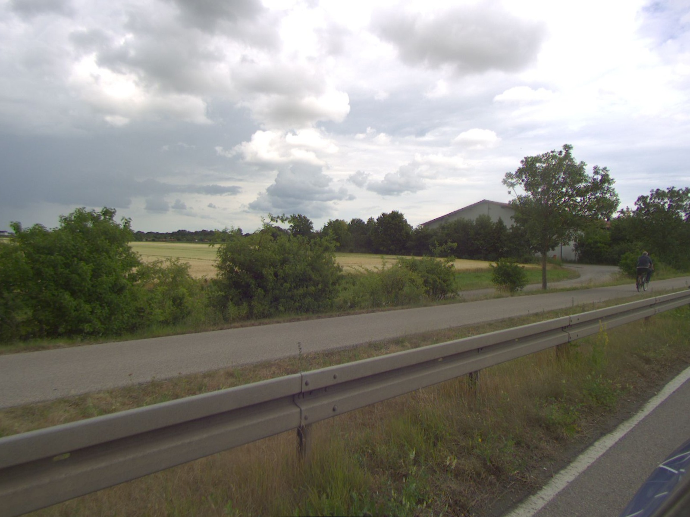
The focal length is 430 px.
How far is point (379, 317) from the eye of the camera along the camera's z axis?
10079 millimetres

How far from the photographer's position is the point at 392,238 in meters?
73.8

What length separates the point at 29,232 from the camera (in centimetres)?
751

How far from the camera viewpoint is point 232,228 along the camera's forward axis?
1089cm

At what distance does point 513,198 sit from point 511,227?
42406 mm

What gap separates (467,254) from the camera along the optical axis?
205ft

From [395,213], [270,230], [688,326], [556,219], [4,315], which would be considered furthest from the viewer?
[395,213]

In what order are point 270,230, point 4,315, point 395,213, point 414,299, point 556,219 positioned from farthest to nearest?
point 395,213, point 556,219, point 414,299, point 270,230, point 4,315

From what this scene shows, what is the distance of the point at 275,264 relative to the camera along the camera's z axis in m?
10.8

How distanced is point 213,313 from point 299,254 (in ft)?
9.95

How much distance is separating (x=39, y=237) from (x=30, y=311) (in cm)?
135

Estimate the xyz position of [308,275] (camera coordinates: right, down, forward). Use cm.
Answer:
(-96, 42, 1121)

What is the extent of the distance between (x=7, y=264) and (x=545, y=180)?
67.7ft

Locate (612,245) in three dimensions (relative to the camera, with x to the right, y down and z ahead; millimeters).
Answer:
(37017, -1730, 60742)

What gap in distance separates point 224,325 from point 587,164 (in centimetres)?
1956

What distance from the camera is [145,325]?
825 cm

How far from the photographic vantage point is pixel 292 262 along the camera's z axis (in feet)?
34.7

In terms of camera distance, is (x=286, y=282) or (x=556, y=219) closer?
(x=286, y=282)

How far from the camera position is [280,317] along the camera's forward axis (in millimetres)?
9839

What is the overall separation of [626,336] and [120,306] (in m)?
8.99

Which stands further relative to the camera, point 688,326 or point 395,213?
point 395,213

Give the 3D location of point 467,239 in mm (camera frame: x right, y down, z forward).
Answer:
(18061, -2751, 64132)

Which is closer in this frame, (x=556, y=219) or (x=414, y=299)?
(x=414, y=299)
